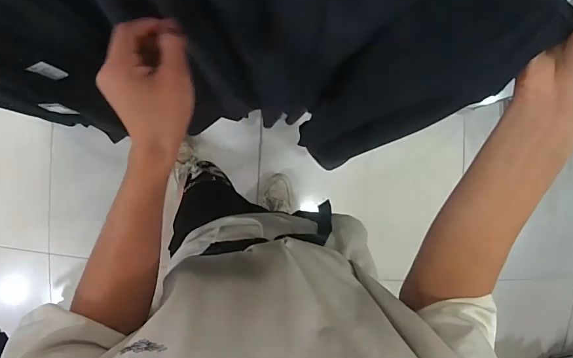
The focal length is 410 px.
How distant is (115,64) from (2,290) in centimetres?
158.2

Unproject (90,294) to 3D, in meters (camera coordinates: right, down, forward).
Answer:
(-0.185, 0.113, 0.345)

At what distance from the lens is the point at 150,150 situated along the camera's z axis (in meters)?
0.33

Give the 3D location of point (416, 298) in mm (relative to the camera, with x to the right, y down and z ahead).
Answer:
(137, 117, 388)

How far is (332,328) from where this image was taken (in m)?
0.32

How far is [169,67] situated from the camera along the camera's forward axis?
306 millimetres

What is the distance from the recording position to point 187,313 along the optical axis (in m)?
0.32

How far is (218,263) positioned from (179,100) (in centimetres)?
17.7

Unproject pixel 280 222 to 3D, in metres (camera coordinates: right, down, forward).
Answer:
(-0.007, 0.055, 0.524)

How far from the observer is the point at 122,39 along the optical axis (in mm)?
289

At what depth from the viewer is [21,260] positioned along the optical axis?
1357 mm

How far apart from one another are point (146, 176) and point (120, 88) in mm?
80

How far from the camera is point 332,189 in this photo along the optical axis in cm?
153.9

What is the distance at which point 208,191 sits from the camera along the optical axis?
788 mm

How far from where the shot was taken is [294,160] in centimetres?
149.2

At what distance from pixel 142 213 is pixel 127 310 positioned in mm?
102
